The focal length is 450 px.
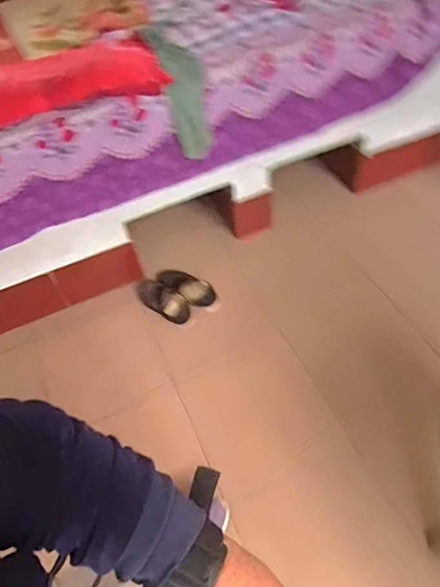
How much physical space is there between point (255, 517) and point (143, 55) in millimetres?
1275

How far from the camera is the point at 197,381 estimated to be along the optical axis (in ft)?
4.701

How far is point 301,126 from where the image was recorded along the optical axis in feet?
4.924

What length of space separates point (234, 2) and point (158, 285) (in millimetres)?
973

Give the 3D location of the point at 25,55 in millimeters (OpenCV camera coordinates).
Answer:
(-704, -862, 1620)

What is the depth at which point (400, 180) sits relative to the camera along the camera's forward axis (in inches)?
75.55

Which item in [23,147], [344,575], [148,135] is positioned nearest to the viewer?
[344,575]

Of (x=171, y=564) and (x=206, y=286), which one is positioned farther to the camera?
(x=206, y=286)

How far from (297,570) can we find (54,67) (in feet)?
4.688

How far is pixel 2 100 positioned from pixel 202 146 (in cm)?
56.0

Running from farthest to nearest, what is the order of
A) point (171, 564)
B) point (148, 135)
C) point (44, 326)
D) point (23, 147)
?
point (44, 326), point (148, 135), point (23, 147), point (171, 564)

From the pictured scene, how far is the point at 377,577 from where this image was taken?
105.1cm

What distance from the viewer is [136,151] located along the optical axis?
1.314 meters

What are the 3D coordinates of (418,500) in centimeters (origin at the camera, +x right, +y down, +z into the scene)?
(48.7, 50.9, 109.8)

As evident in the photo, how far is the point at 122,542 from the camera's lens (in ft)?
1.038

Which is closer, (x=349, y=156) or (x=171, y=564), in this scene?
(x=171, y=564)

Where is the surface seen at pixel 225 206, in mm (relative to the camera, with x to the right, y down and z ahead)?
(20, -318, 1632)

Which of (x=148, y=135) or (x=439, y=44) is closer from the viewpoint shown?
(x=148, y=135)

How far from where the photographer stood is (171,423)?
137.4 centimetres

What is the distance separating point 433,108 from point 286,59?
775 mm

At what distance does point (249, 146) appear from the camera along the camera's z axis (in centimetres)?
147.3

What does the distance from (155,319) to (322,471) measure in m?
0.742

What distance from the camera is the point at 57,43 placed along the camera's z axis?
161.6 cm
